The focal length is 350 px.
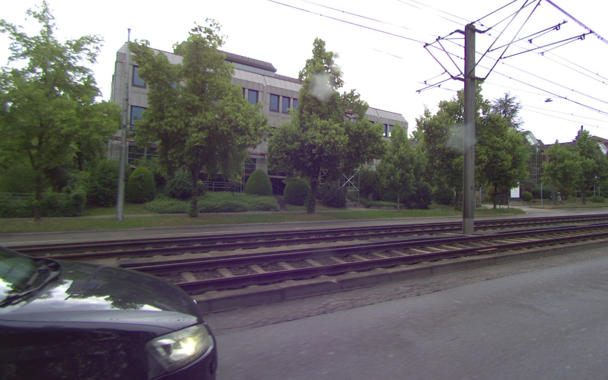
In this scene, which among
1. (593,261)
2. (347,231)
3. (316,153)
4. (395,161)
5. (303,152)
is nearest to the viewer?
(593,261)

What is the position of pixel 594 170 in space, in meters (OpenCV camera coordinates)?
(40.60, -2.60, 49.39)

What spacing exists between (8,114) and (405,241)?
57.6 ft

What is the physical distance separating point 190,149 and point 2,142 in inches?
296

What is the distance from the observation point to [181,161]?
1978 cm

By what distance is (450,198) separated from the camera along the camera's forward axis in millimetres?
32746

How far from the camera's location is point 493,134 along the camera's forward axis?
31.6 meters

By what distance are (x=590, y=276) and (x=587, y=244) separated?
443cm

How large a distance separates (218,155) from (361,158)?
32.1ft

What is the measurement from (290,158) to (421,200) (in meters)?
18.7

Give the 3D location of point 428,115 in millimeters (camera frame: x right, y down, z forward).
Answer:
(10938, -6327, 30707)

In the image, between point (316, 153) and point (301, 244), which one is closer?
point (301, 244)

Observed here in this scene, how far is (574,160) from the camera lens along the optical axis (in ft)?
140

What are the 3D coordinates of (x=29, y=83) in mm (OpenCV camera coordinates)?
(-11730, -4374, 14458)

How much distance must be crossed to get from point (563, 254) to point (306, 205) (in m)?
17.0

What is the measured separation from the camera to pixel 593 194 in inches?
2405

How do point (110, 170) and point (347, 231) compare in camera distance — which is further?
point (110, 170)

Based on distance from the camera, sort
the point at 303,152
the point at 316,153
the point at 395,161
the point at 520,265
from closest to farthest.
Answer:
1. the point at 520,265
2. the point at 316,153
3. the point at 303,152
4. the point at 395,161

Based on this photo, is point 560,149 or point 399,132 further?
point 560,149

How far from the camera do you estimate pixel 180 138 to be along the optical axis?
19026 millimetres

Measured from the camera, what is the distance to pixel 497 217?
59.7ft

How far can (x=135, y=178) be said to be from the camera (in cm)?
2411

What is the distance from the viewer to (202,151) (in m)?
19.6
